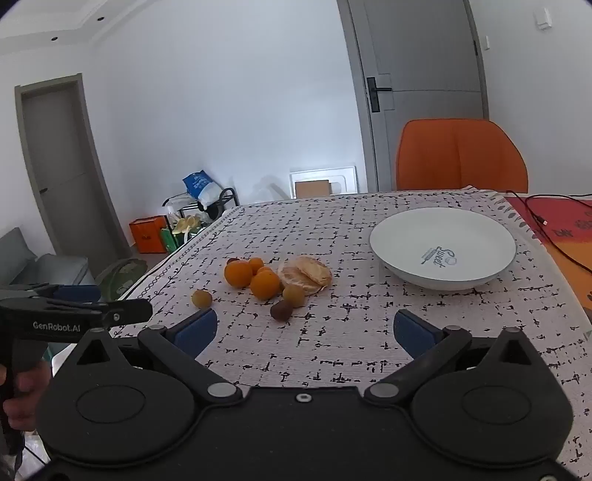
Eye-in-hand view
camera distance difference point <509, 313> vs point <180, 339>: 0.5 feet
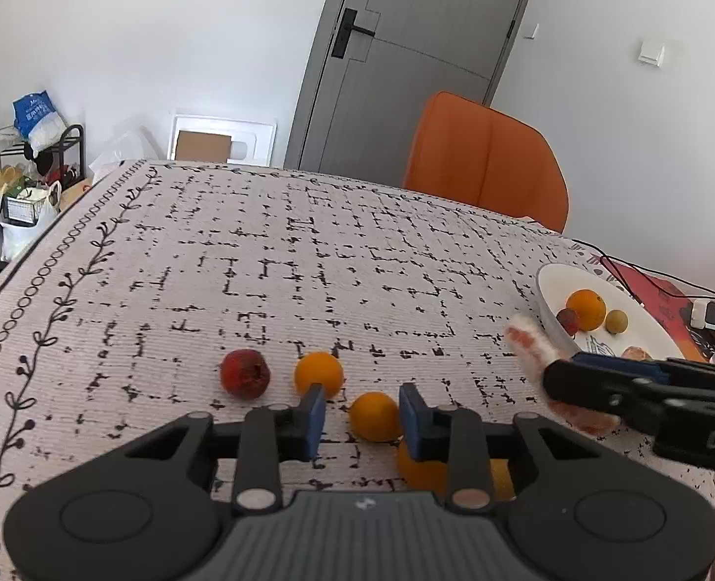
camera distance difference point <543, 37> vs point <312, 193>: 2.5 feet
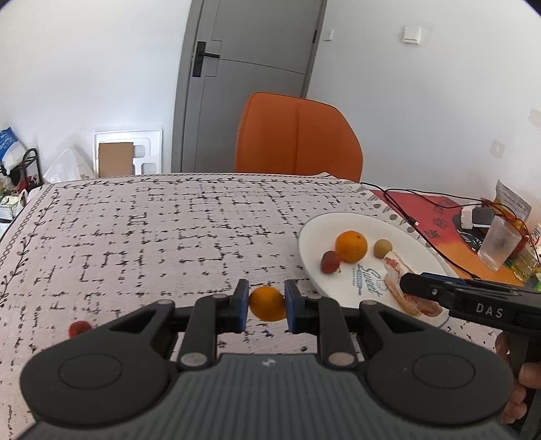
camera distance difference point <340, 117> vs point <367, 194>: 1.0 feet
